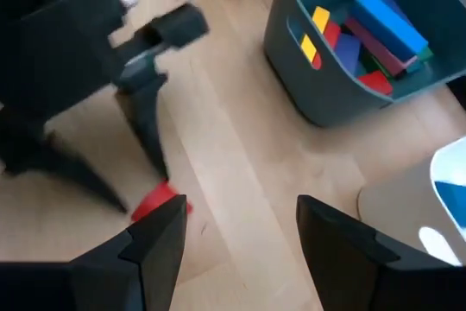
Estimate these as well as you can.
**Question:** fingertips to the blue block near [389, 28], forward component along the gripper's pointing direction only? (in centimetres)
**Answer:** 17.7 cm

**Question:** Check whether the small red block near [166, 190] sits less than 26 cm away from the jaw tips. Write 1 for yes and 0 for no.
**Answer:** 1

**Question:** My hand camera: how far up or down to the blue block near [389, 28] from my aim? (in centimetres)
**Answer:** up by 7.6 cm

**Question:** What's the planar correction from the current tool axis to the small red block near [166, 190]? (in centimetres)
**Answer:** left by 4.7 cm; down by 4.1 cm

